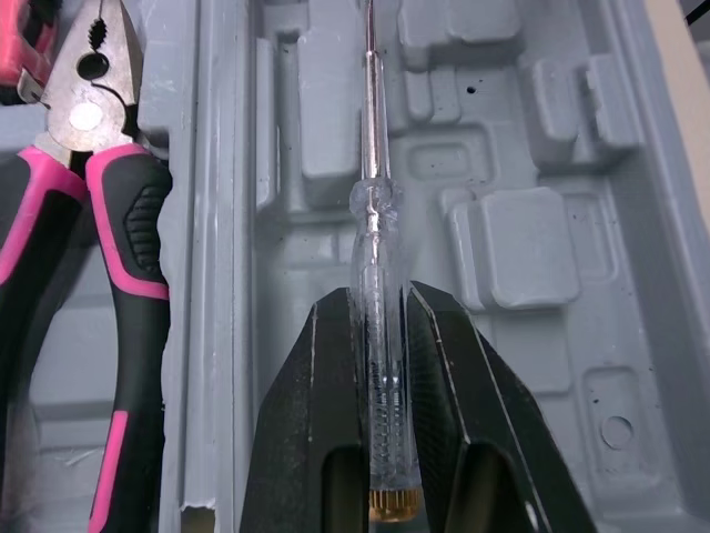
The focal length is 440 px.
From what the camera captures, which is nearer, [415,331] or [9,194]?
[415,331]

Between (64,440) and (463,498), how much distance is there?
0.113m

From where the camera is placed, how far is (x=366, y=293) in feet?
0.318

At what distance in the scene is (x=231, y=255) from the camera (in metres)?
0.113

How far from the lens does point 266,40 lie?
0.419 feet

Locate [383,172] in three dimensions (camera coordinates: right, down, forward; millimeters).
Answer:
(7, -25, 111)

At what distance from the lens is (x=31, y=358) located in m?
0.122

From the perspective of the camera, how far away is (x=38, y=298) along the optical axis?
0.120 m

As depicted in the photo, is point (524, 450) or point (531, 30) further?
point (531, 30)

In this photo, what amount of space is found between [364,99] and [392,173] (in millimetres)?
22

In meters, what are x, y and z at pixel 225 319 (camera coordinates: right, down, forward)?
(-0.033, 0.013, 0.110)

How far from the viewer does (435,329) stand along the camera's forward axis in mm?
75

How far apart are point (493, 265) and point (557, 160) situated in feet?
0.125

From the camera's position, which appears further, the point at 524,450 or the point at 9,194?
the point at 9,194

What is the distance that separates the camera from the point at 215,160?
0.395 feet

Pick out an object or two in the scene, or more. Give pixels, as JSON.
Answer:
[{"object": "clear-handled screwdriver", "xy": [374, 211]}]

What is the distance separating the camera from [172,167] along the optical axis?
0.119 m

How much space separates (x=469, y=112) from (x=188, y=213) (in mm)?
84
